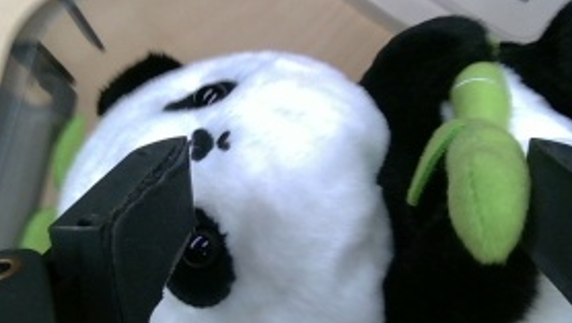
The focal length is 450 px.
Operator: Is the spot at (91, 249) less than 0.2 m away from where the picture was taken? (yes/no)
Robot: yes
Operator: The spot at (350, 286) vs the spot at (68, 42), which is nearer the lens? Tell me briefly.
Robot: the spot at (350, 286)
Operator: Depth to the spot at (108, 254), please. Report lengths in metres. A rough figure will do. Tell me briefly.
Robot: 0.07 m from the camera.
Operator: The spot at (103, 196) and the spot at (282, 239): how much farther off is the second one? Report lengths in metres. A rough figure will do. Tell me briefly.
Robot: Roughly 0.05 m.
Operator: what is distance between the spot at (350, 286) and the spot at (91, 249)
Report lengths in metres. A rough figure will do. Tell me briefly.
Robot: Around 0.08 m, point to point.
